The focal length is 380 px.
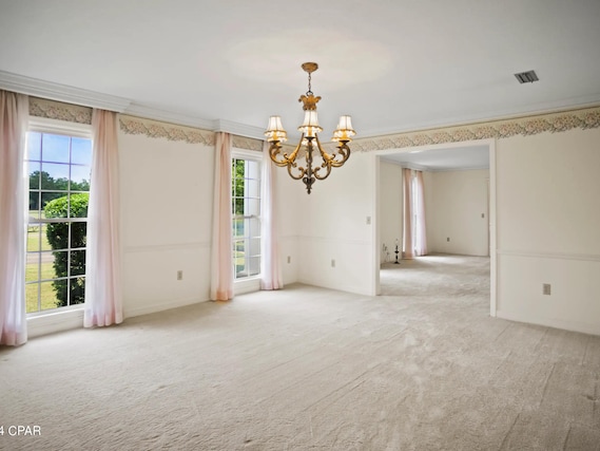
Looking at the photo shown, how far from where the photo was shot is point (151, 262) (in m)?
5.17

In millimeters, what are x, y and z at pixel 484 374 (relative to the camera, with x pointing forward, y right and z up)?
(3248, 1598, -1287)

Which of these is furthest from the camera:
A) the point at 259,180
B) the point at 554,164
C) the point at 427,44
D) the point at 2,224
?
the point at 259,180

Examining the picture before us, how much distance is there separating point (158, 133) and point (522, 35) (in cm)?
431

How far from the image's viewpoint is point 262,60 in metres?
3.29

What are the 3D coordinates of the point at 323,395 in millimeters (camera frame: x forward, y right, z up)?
(2891, 178, -1302)

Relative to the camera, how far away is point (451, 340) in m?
4.08

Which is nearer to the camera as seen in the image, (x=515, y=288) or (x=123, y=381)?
(x=123, y=381)

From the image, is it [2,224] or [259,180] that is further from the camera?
[259,180]

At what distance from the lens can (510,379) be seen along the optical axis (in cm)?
315

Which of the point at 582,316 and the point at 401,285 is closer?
the point at 582,316

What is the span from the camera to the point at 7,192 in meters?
3.87

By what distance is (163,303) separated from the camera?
209 inches

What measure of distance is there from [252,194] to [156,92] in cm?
263

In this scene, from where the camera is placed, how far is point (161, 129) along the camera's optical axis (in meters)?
5.21

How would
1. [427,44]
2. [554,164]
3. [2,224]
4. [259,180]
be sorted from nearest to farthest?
[427,44]
[2,224]
[554,164]
[259,180]

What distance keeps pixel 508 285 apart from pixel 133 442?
460 cm

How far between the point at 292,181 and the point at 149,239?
2953 millimetres

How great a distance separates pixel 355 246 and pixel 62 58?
4.75 m

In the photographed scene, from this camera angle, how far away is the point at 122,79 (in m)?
3.88

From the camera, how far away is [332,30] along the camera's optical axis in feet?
8.91

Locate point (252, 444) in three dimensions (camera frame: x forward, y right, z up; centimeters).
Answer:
(230, -29, -133)

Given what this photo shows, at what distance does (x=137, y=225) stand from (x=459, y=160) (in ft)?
26.1
